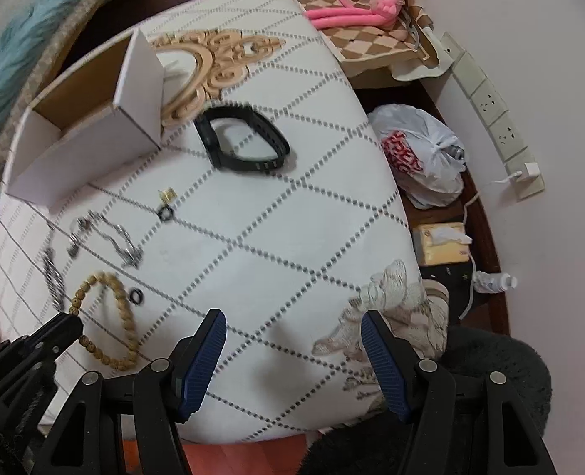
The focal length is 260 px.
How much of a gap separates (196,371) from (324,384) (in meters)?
0.116

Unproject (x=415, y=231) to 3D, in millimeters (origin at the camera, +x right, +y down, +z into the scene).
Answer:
(286, -15, 551)

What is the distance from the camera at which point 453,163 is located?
0.487 m

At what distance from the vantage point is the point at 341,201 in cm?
18.0

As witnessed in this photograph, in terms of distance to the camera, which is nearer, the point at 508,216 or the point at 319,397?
the point at 319,397

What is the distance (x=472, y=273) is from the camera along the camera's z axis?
21.66 inches

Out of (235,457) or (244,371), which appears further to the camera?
(235,457)

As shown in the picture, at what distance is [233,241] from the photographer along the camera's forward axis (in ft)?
0.587

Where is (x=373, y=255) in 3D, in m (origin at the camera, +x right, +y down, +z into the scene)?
(0.056, 0.012, 0.172)

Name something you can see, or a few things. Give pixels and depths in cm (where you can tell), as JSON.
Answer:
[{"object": "wall socket strip", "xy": [491, 98]}, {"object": "plastic bag", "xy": [424, 157], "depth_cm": 46.3}, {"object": "table", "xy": [295, 231], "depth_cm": 17.8}, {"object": "pink plush toy", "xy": [368, 19]}]

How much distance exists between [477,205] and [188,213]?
0.678 metres

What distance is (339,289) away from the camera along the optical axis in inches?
6.66

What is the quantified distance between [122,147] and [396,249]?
0.769ft

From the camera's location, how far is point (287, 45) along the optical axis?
21.5 centimetres

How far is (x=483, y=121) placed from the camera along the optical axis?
0.432 meters

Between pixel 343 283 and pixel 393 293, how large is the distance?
0.037m

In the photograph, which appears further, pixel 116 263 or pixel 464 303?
pixel 464 303

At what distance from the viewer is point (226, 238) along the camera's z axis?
7.07 inches
